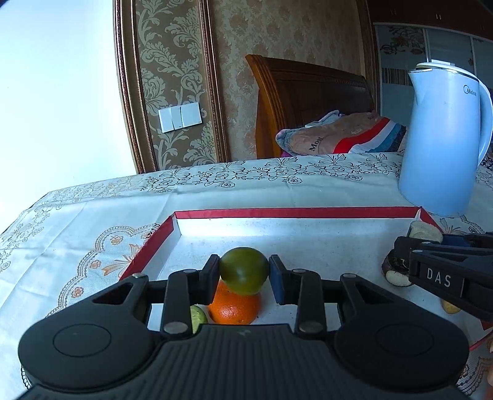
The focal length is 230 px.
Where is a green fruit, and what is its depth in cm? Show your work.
Pixel: (243, 267)
Edge pixels: (244, 247), (244, 295)
Span in the image = 295 - 247 = 48 px
True span ≈ 3.1 cm
Distance from the camera = focal length · true span / span in the image = 230 · 3.1 / 48 = 14.9 cm
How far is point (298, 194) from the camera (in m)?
0.36
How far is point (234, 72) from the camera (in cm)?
97.5
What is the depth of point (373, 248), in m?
0.23
